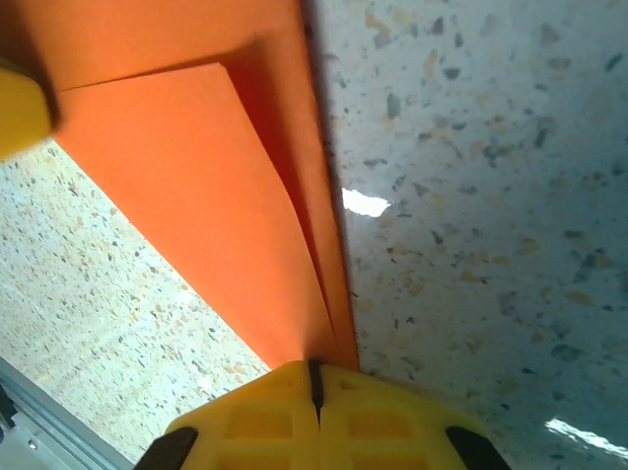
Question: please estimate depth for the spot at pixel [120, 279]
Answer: About 12.5 centimetres

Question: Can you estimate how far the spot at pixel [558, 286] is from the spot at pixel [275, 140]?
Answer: About 4.9 centimetres

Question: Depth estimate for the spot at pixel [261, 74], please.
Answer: About 6.4 centimetres

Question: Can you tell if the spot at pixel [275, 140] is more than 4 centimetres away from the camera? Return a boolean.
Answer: True

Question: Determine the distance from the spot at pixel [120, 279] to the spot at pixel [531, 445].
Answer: About 11.7 centimetres

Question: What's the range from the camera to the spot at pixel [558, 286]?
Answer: About 5.5 centimetres

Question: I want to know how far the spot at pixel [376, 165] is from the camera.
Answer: About 6.1 centimetres

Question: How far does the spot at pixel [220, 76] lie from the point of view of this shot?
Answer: About 6.8 centimetres

